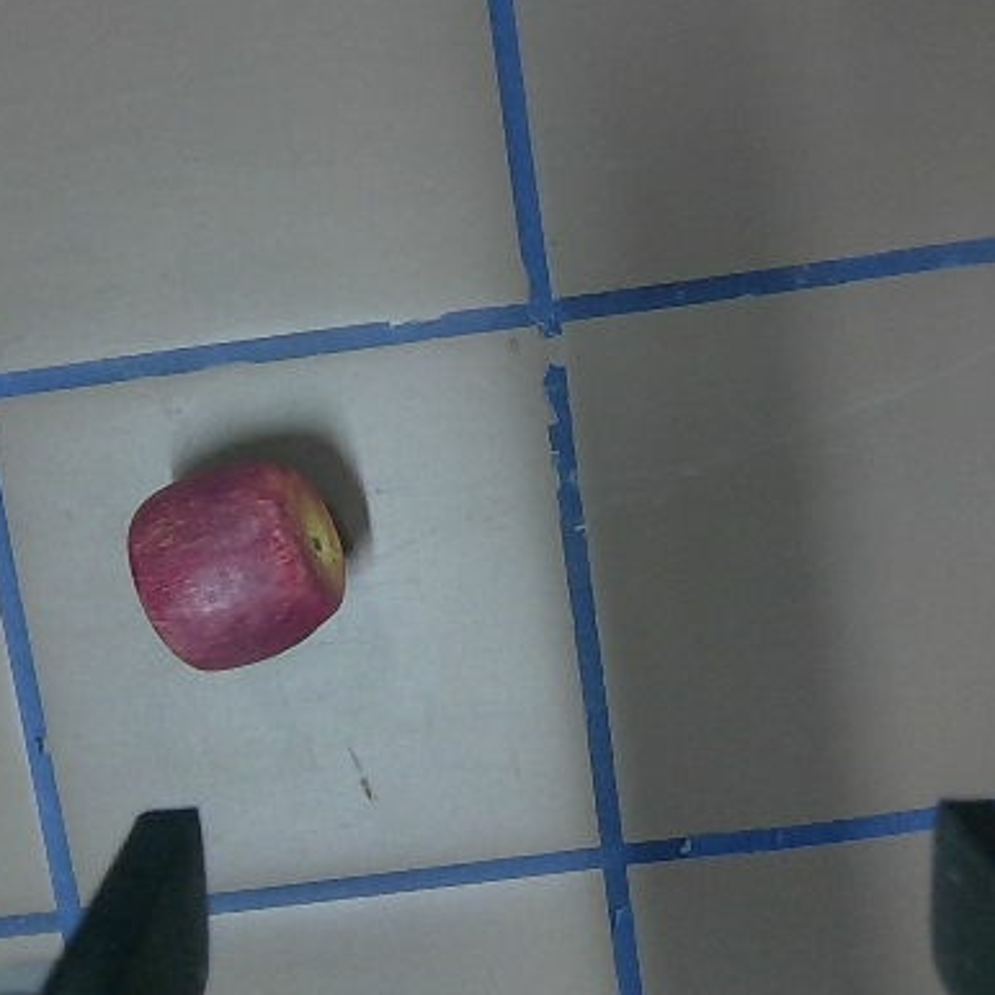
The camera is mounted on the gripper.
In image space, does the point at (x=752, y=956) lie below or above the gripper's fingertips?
Below
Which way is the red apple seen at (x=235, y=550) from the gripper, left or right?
Left
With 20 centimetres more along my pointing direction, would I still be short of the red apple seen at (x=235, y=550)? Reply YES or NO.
YES
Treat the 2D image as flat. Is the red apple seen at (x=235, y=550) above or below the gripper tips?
Above
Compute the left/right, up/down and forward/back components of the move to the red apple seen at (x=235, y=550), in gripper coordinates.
Left 9.9 centimetres, then down 2.8 centimetres, then forward 27.3 centimetres
